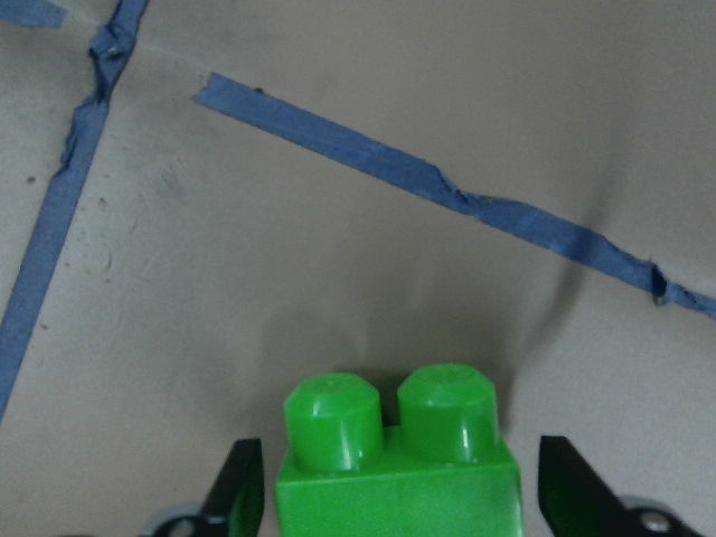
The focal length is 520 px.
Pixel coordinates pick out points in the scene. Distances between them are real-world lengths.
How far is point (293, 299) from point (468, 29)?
0.304 ft

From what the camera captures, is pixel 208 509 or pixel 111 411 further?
pixel 111 411

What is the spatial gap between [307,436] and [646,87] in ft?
0.442

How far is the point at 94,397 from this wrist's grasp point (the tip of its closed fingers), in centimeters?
9.7

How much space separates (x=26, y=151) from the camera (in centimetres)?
15.5

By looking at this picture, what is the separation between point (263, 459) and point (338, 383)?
0.041 metres

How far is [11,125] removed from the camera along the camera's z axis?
0.154 m

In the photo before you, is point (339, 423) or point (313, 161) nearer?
point (339, 423)

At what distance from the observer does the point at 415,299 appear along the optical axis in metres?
0.156

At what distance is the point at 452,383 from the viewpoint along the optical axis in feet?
0.453

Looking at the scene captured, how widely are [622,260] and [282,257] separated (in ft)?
0.329

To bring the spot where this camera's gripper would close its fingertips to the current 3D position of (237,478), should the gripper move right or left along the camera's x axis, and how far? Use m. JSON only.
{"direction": "left", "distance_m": 0.042}

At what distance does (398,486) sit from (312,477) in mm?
22

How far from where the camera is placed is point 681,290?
0.152m

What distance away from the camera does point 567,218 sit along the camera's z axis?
15.1 cm

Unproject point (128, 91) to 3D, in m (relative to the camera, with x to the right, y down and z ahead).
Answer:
(-0.068, -0.053, 0.152)

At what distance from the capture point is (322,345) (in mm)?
158

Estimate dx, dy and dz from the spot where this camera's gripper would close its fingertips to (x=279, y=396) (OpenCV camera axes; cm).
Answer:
(-3.7, -1.9, 0.0)

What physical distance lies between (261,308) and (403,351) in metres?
0.045

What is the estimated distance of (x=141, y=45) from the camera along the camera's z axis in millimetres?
151

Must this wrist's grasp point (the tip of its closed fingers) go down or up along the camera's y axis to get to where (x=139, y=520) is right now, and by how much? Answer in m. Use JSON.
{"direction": "down", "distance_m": 0.023}

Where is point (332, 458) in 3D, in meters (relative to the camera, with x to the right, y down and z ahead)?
(-0.007, 0.048, 0.132)

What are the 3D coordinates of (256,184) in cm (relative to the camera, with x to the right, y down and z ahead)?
(-3.0, -2.6, 15.4)

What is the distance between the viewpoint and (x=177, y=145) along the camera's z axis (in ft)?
0.503
